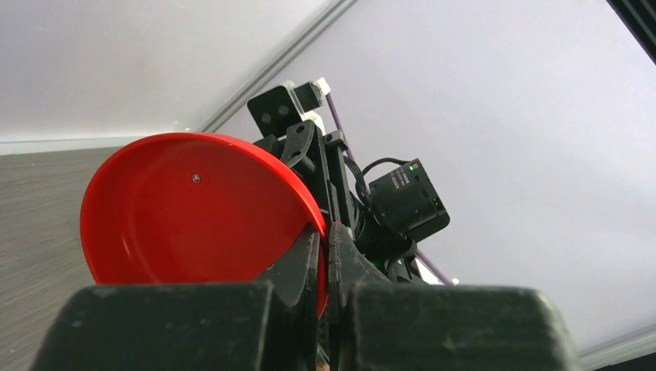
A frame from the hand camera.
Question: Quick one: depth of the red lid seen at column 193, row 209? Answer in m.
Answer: It's 0.157 m away.

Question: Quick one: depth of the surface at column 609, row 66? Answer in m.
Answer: It's 0.655 m away.

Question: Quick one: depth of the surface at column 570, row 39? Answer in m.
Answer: It's 0.669 m away.

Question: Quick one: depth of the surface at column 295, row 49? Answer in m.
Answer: It's 0.825 m away.

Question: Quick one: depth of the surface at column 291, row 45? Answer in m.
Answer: It's 0.823 m away.

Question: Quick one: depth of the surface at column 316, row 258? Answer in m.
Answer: It's 0.102 m away.

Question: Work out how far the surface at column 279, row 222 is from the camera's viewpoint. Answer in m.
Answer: 0.151 m from the camera.

